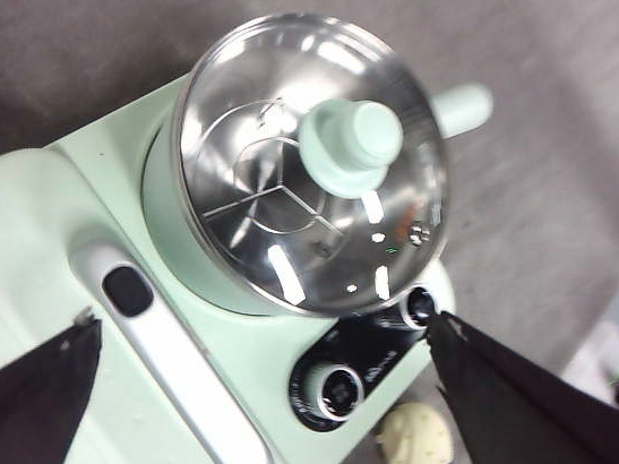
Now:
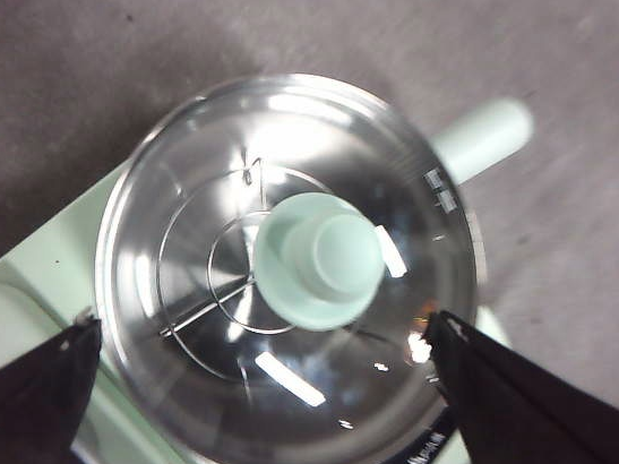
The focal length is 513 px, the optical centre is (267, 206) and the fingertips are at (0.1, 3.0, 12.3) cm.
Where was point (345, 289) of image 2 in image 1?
[372, 157]
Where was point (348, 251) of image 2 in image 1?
[375, 131]
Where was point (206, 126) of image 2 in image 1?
[254, 51]
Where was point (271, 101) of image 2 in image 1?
[304, 41]
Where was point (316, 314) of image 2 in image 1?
[342, 183]
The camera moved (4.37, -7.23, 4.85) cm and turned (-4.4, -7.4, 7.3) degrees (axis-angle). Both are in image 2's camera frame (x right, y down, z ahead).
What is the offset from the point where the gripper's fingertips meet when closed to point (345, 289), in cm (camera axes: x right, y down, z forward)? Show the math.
Same point in image 1: (372, 157)
Lens distortion: small
Corrected for the turn = (372, 157) rotated by (4.4, 7.4, -7.3) degrees = (435, 96)
Shift in y = 96 - 289 = -193 px
Pixels from centre = 96 - 206 = -110 px
Depth = (focal length · move down - pixels from centre · move ahead) / shift = (513 · (-7.23) - (-110) · 4.85) / (-193) = (-3708.99 - (-533.5)) / (-193) = -3175.49 / (-193) = 16.5 cm
Right of the camera = (x - centre x) · depth / focal length = (345 - 267) · 16.5 / 513 = 2.5 cm
Down from the camera = (y - centre y) · depth / focal length = (289 - 206) · 16.5 / 513 = 2.7 cm
Offset = (right, down, depth) - fingertips = (2.5, 2.7, 16.5) - (0.1, 3.0, 12.3) = (2.4, -0.3, 4.2) cm
Is that point where the fingertips would close? no
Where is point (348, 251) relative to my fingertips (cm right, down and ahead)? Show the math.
Same point in image 1: (375, 131)
Lens distortion: small
Corrected for the turn = (375, 131) rotated by (4.4, 7.4, -7.3) degrees = (435, 69)
Shift in y = 69 - 251 = -182 px
Pixels from centre = 69 - 206 = -137 px
Depth = (focal length · move down - pixels from centre · move ahead) / shift = (513 · (-7.23) - (-137) · 4.85) / (-182) = (-3708.99 - (-664.45)) / (-182) = -3044.54 / (-182) = 16.7 cm
Right of the camera = (x - centre x) · depth / focal length = (348 - 267) · 16.7 / 513 = 2.6 cm
Down from the camera = (y - centre y) · depth / focal length = (251 - 206) · 16.7 / 513 = 1.5 cm
Offset = (right, down, depth) - fingertips = (2.6, 1.5, 16.7) - (0.1, 3.0, 12.3) = (2.5, -1.5, 4.4) cm
Is that point where the fingertips would close? no
